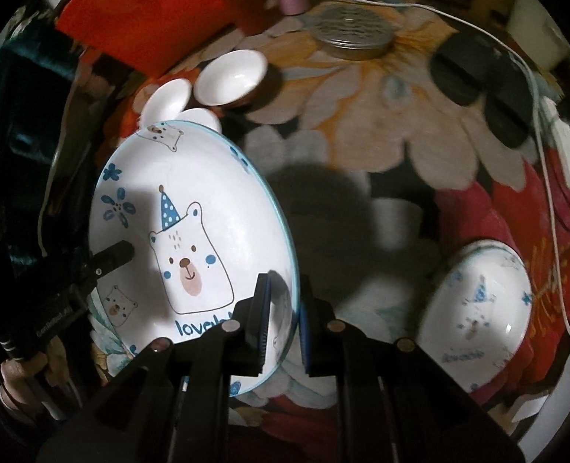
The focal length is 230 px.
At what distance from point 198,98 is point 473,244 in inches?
15.86

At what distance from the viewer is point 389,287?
0.24 metres

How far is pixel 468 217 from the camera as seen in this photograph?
0.725 feet

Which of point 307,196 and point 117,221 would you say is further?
point 307,196

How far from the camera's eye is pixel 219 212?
13.6 centimetres

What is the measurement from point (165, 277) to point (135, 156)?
9.5cm

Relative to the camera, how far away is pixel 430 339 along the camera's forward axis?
0.650ft

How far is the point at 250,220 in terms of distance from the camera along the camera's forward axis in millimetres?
129

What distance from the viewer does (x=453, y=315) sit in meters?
0.20

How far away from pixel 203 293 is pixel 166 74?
494 mm

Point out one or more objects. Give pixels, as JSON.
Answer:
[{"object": "round metal lid", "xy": [354, 32]}]

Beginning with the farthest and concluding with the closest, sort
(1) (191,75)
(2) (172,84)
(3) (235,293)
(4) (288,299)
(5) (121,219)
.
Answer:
(1) (191,75) → (2) (172,84) → (5) (121,219) → (3) (235,293) → (4) (288,299)

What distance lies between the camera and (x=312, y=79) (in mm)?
282

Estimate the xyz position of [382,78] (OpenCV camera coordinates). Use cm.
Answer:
(14.4, -22.2, 25.6)

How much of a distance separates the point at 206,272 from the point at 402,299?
8.78 inches

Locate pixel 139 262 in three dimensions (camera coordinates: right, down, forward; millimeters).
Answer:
(-122, 26, 163)

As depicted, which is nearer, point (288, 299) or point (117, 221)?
point (288, 299)

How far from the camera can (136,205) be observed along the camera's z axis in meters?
0.16
